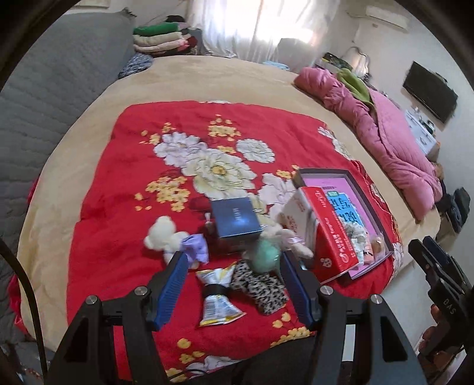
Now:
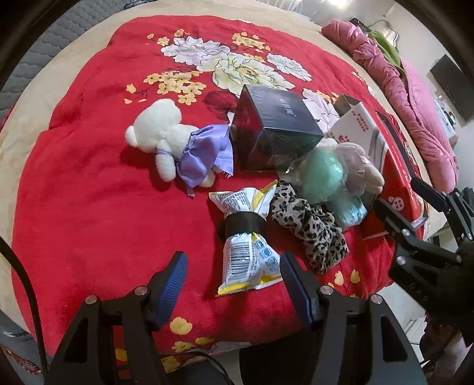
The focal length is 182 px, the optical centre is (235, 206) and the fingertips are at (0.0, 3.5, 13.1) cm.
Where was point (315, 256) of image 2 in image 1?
[260, 305]
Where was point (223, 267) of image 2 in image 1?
[203, 312]
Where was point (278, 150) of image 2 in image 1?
[235, 243]
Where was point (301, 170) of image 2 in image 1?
[251, 253]
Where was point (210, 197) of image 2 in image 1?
[196, 275]
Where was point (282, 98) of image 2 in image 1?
[236, 207]
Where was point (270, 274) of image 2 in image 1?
[230, 315]
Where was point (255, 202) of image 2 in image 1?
[221, 277]
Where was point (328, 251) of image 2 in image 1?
[272, 301]
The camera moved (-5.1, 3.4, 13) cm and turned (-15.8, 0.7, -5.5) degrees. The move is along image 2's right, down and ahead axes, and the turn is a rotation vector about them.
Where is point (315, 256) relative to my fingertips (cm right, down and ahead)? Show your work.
Match in image 1: (260, 305)
Lens distortion: too large to triangulate
Depth ≈ 15.4 cm
Right of the camera ≈ 7.5 cm
Down from the camera ≈ 4.7 cm
From the fingertips = (right, down, depth) - fingertips = (7.5, 4.7, 15.4) - (0.0, 3.5, 13.1) = (7.5, 1.2, 2.3) cm
Between the fingers? no
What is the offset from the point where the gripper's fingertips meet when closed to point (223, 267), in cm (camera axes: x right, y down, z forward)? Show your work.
Match in image 1: (203, 312)
Lens distortion: too large to triangulate
Depth ≈ 12.9 cm
Right of the camera = (x - centre x) * depth / focal length = (223 - 235) * 12.9 / 182 = -0.9 cm
Down from the camera = (y - centre y) * depth / focal length = (267 - 206) * 12.9 / 182 = 4.3 cm
From the fingertips = (right, down, depth) - fingertips = (-0.9, 4.3, 12.9) - (0.0, 3.5, 13.1) = (-0.9, 0.8, -0.2) cm
Between the fingers? yes
